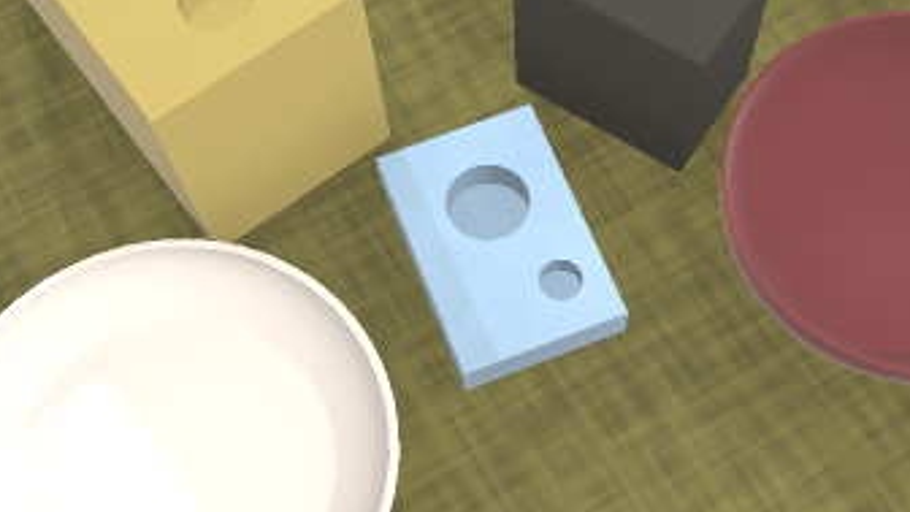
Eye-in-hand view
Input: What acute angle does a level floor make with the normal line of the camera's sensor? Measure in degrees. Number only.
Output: 65
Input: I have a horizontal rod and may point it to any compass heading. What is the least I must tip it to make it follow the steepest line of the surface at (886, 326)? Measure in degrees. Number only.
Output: 0
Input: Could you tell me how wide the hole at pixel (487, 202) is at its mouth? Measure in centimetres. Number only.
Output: 2.7
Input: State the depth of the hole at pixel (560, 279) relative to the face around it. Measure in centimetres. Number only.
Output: 0.8
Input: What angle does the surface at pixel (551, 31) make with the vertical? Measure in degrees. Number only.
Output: 0
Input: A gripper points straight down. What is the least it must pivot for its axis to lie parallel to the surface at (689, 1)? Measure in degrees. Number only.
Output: 90
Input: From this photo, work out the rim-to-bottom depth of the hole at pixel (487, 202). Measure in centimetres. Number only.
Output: 1.2
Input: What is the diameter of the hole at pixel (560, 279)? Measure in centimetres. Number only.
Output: 1.4
